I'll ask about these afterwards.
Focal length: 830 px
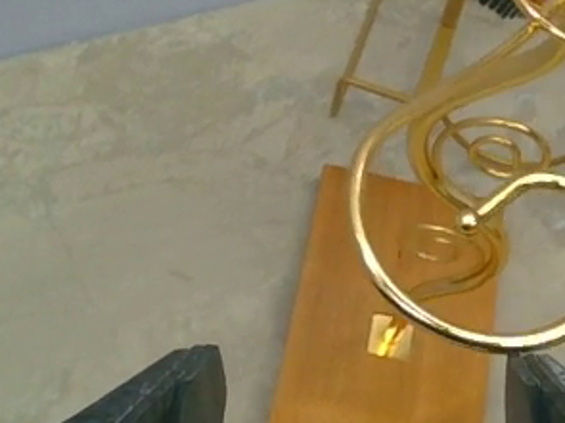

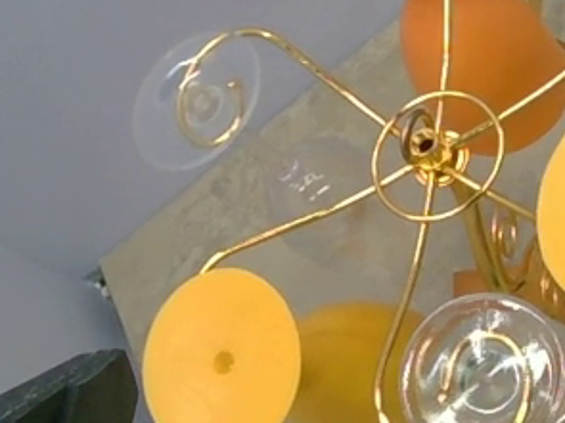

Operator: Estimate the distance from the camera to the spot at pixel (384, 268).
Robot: 27.3in
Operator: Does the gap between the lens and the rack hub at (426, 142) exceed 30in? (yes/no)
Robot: no
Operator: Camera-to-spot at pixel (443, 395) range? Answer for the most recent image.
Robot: 10.5in
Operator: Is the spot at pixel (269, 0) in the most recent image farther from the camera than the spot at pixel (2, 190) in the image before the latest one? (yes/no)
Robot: yes
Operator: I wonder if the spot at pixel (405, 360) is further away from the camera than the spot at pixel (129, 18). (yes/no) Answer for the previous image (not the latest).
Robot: no
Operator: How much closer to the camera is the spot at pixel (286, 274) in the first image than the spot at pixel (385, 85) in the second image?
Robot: 9.5in
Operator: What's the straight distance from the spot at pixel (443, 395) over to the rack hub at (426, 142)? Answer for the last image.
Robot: 4.3in
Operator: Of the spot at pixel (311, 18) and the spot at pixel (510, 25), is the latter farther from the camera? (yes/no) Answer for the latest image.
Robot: no
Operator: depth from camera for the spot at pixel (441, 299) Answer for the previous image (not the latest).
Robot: 19.3in
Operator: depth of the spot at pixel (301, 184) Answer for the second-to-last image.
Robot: 21.6in
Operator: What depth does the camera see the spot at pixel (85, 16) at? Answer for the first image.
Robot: 22.8in
